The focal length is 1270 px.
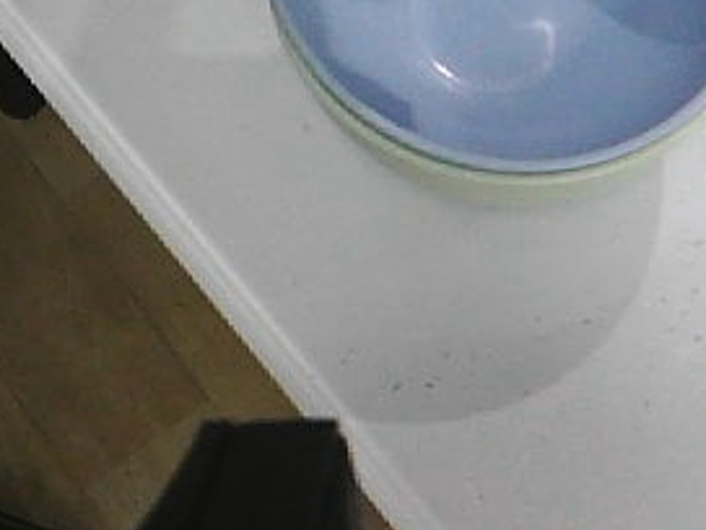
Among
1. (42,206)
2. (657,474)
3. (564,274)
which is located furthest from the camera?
(42,206)

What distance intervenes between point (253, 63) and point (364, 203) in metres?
0.059

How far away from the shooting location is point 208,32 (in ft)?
1.325

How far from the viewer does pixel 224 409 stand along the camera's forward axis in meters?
1.172

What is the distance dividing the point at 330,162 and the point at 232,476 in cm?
28.6

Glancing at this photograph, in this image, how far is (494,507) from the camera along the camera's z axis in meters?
0.344

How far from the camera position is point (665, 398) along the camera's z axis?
1.154 feet

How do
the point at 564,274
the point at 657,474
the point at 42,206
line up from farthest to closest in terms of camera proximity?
the point at 42,206 > the point at 564,274 > the point at 657,474

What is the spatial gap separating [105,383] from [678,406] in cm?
89.3

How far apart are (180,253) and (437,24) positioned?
0.100 metres

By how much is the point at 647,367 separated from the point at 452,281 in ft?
0.199

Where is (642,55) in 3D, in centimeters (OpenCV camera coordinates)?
(8.3, -6.0, 35.9)

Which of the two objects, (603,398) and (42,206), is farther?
(42,206)

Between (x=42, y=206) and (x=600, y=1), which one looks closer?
(x=600, y=1)

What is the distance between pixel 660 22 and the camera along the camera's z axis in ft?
1.177

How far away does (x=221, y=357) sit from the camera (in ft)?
3.901

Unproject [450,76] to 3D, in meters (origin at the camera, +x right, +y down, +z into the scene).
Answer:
(0.028, -0.056, 0.375)

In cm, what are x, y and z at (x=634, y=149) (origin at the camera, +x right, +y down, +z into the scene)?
(7.0, -2.9, 31.2)

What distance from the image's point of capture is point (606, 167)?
31.5 centimetres

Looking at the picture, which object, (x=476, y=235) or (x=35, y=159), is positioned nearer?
(x=476, y=235)

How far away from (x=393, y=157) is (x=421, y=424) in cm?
7.7

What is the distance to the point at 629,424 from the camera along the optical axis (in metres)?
0.350

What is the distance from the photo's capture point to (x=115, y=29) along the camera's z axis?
0.405m
